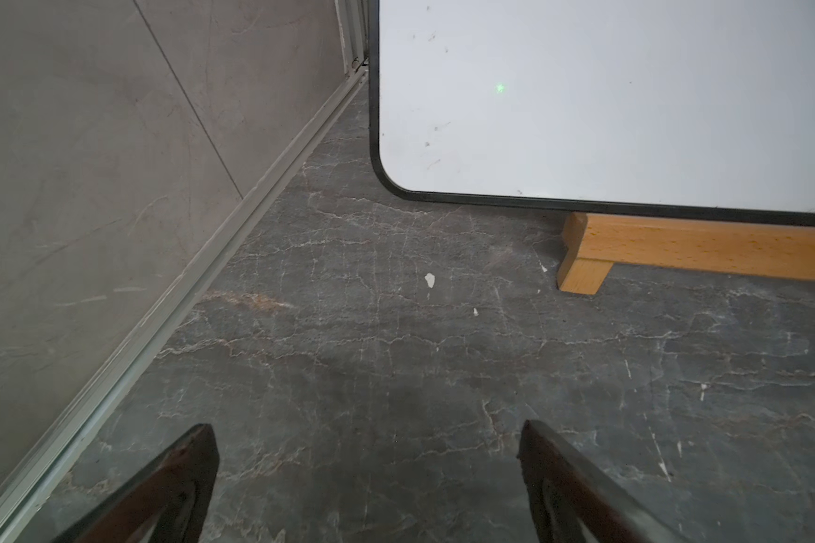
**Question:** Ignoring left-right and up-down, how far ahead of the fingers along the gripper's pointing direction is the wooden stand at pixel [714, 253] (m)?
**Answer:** Roughly 0.058 m.

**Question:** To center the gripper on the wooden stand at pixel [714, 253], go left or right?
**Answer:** Right.

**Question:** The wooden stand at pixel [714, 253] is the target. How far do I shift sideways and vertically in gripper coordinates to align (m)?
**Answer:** Right: 0.147 m, then up: 0.034 m.

